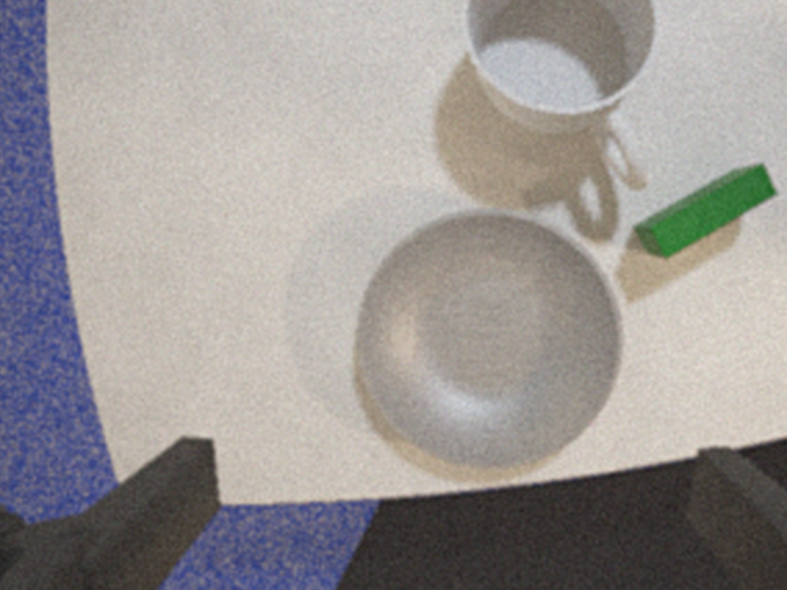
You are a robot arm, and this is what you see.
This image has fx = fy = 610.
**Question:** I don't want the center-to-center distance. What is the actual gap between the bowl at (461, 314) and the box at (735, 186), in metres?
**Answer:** 0.03 meters.

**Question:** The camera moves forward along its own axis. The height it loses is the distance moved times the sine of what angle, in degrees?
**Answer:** 76 deg.

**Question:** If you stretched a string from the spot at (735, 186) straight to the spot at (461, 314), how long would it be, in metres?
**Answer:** 0.16 meters.

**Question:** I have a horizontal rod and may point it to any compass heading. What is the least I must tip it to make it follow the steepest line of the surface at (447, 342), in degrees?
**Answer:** 0 deg.

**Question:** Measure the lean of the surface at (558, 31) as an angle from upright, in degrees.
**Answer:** 90 deg.

